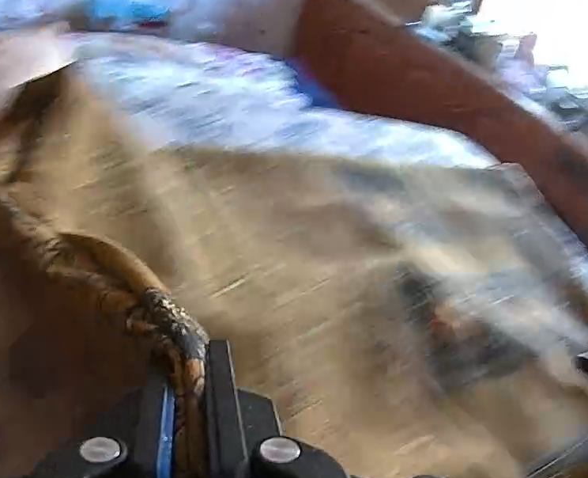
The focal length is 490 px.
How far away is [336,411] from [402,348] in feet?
0.214

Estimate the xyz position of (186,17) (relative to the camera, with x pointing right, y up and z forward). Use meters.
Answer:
(-0.451, 0.993, 1.982)

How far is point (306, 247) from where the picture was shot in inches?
12.40

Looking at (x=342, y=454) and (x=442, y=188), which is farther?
(x=442, y=188)

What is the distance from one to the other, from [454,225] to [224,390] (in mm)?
356

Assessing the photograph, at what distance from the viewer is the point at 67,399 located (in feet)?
0.571

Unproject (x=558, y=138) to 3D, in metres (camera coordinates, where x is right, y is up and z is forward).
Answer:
(0.826, 0.292, 1.311)

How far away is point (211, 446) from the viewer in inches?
3.07

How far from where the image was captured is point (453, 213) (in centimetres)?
43.2

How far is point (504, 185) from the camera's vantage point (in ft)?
1.652

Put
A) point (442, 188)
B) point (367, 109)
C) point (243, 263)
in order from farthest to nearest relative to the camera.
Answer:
point (367, 109)
point (442, 188)
point (243, 263)

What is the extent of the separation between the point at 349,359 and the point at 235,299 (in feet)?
0.227

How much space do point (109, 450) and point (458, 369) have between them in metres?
0.242

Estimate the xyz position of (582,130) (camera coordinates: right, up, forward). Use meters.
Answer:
(0.972, 0.338, 1.375)

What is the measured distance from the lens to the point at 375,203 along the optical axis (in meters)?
0.389

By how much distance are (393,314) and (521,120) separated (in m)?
1.374

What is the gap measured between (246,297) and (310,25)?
2229mm

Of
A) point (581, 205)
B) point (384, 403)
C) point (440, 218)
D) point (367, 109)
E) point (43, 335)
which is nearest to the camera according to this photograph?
point (43, 335)

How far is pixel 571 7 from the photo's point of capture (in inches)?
63.24

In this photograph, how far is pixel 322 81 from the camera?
218.7 centimetres

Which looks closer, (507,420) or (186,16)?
(507,420)

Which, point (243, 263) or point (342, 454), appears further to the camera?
point (243, 263)

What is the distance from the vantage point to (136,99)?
416 millimetres
